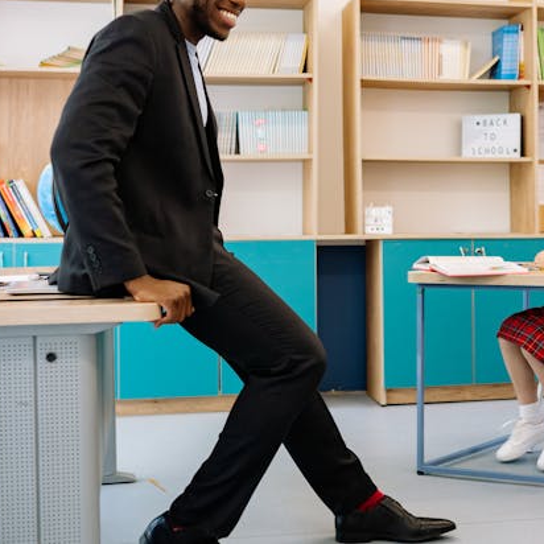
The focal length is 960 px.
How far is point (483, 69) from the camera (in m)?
4.924
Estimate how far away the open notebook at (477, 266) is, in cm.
314.3
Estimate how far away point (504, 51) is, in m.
4.922
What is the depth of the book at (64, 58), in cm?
451.2
